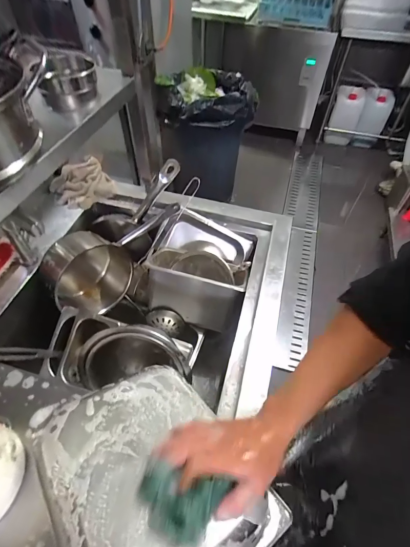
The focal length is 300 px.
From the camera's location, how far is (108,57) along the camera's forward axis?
4.360ft

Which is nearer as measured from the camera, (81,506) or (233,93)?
(81,506)

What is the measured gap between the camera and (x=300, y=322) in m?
1.575

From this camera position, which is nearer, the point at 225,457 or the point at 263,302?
the point at 225,457

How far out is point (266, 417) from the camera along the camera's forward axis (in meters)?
0.382

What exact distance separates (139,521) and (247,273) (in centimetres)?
61.5

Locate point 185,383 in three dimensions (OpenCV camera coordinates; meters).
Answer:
(-0.033, 0.189, 0.499)

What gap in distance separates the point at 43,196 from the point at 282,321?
4.001 ft

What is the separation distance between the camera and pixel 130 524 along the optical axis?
0.325m

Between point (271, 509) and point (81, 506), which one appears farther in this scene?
point (271, 509)

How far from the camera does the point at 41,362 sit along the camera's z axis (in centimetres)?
68.4

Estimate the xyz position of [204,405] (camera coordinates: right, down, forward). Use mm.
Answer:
(0, 209, 458)

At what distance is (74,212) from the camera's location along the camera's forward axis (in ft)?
2.796

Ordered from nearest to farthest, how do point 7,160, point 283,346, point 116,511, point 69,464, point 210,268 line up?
point 116,511, point 69,464, point 7,160, point 210,268, point 283,346

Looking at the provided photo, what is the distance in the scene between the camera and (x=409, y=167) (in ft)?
7.271

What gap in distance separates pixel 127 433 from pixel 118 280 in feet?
1.492

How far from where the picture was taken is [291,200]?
2.301 m

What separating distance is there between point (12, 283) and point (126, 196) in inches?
15.15

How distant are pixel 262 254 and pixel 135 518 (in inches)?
25.15

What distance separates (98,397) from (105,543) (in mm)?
190

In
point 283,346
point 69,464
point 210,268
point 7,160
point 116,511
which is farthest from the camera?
point 283,346

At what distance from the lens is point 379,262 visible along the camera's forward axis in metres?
1.982

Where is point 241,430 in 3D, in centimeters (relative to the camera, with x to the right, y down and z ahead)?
(4.7, 20.0, 36.6)
